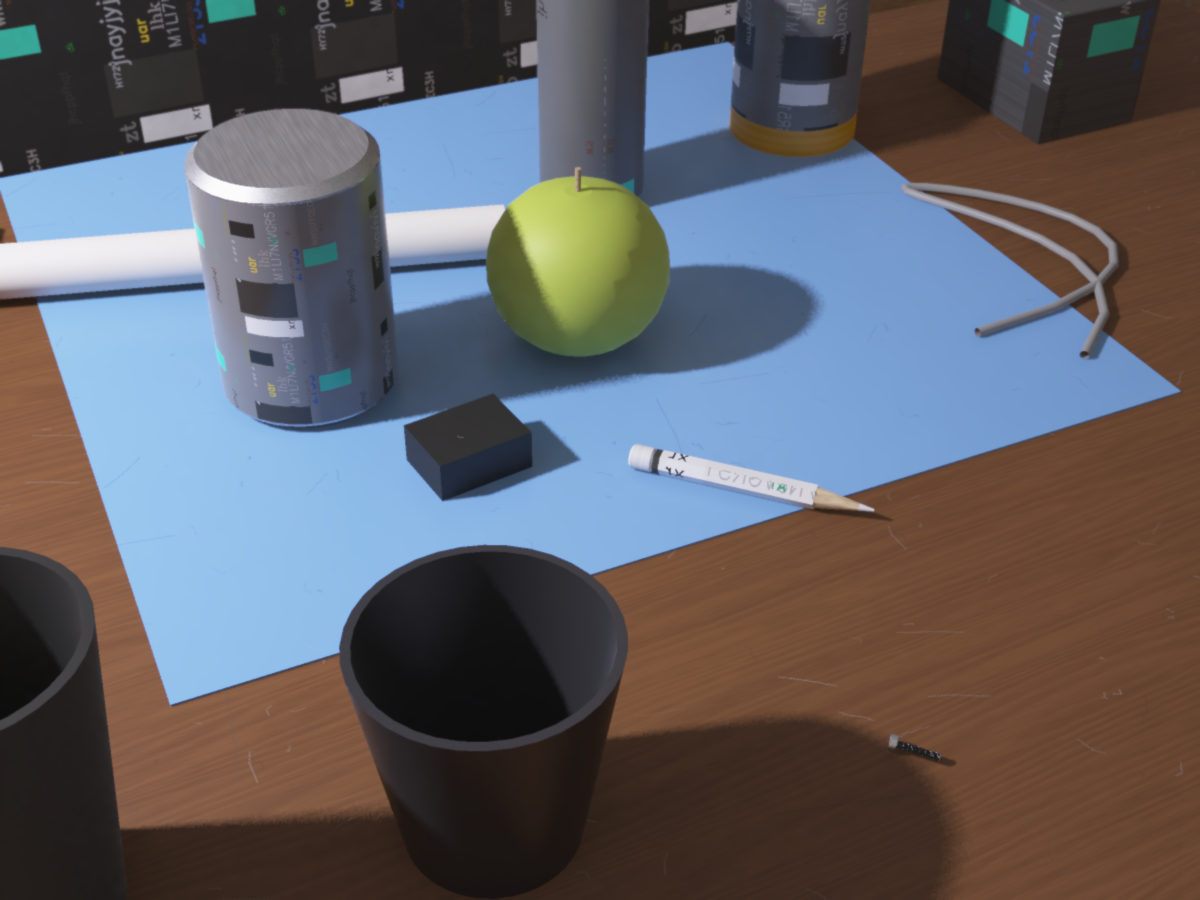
| the spot at pixel (198, 203) distance from lens | 22.7 in |
| how much farther the can seen at (295, 265) is than the cup seen at (486, 682) | 3.9 in |
| the spot at pixel (383, 559) depth | 22.3 in |
| depth of the block seen at (468, 446) | 23.3 in |
| the spot at pixel (754, 142) depth | 32.5 in |
| camera-to-spot at pixel (1126, 510) distance | 23.4 in |
| the spot at pixel (548, 278) depth value | 24.6 in |
